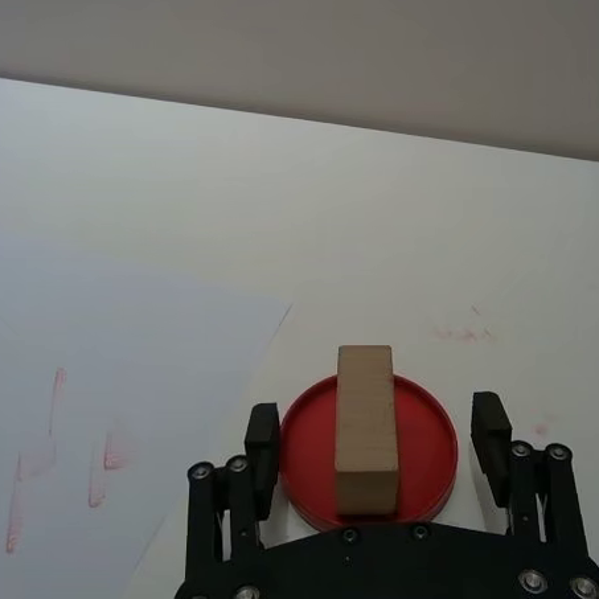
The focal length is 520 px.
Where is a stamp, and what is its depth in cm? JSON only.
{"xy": [364, 421], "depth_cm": 16.3}
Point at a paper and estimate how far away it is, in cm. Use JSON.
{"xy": [74, 348], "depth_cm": 22.3}
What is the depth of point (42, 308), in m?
0.240
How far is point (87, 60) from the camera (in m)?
0.405
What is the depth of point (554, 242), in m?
0.289
